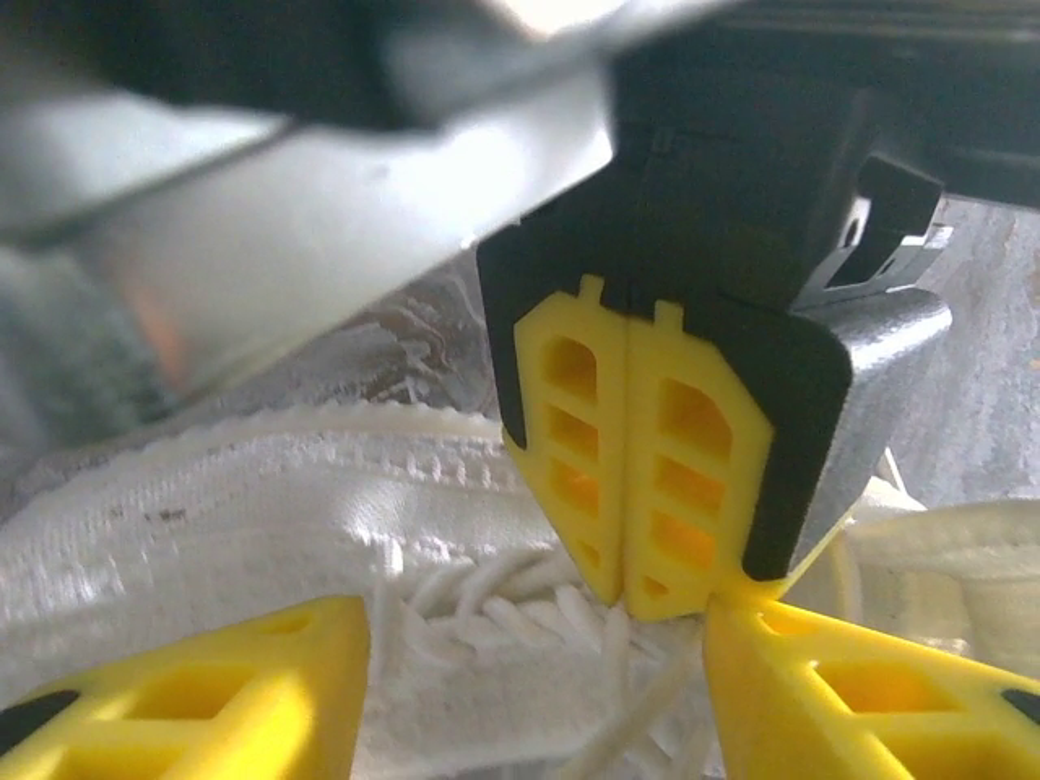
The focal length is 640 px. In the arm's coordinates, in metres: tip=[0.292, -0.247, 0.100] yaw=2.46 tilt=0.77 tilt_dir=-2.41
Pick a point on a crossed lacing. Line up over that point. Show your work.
Crossed lacing: at (488, 610)
Going straight down, the gripper lands at: (512, 621)
Gap right in the image ≈ -0.005 m
Gap up in the image ≈ 0.001 m
Image right, in the arm's axes = (cos(yaw), sin(yaw)) = (cos(2.46), sin(2.46)) = (-0.777, 0.630)
Image up, in the arm's axes = (-sin(yaw), cos(yaw)) = (-0.630, -0.777)
Move = gap right × image right + gap up × image up = -0.005 × (-0.777, 0.630) + 0.001 × (-0.630, -0.777) = (0.003, -0.004) m
Target = tip + move = (0.292, -0.247) + (0.003, -0.004) = (0.295, -0.251) m
Length of the move = √(0.003² + (-0.004)²) = 0.005 m
Lined up before moving (within 0.02 m)? 0.005 < 0.02, so yes
